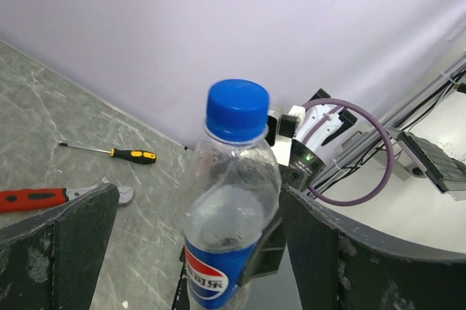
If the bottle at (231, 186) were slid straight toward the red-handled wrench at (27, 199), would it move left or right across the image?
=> left
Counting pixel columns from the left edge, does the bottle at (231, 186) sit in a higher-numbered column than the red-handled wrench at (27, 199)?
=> yes
